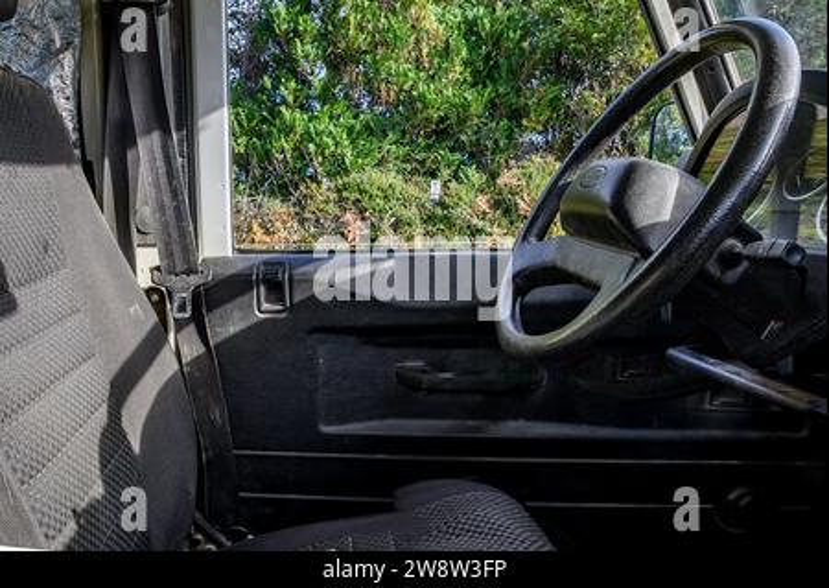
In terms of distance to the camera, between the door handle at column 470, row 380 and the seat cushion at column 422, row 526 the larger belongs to the door handle.
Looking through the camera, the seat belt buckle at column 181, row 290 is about 1.9 meters away.
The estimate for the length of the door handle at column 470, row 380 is 0.2 meters.
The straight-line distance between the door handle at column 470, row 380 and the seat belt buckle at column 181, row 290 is 0.5 meters.
